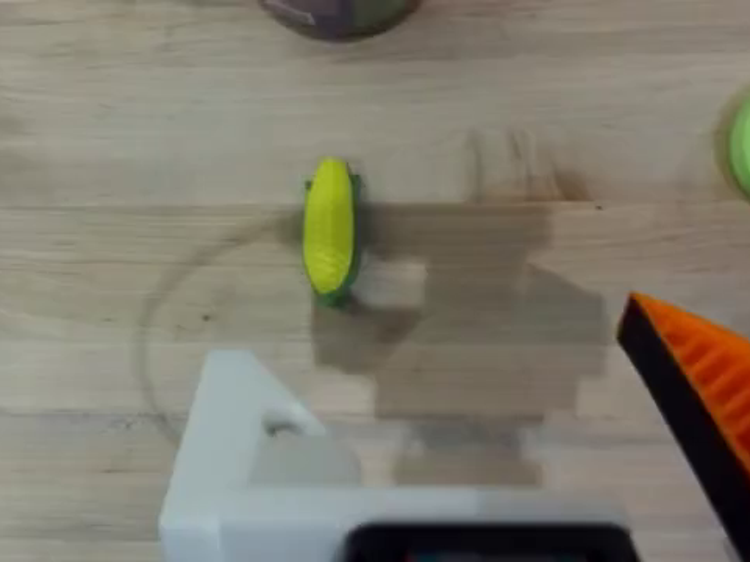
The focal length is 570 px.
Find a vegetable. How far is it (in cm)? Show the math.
Position in the image: (330, 227)
Edges: (331, 158), (331, 306)
Size in the image = 306 − 158 = 148 px
Actual size ≈ 9.5 cm
Distance = focal length × actual size / size in the image = 570 × 9.5 / 148 = 36.6 cm
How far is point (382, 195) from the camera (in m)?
0.375
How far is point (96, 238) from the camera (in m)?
0.389
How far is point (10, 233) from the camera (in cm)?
39.3
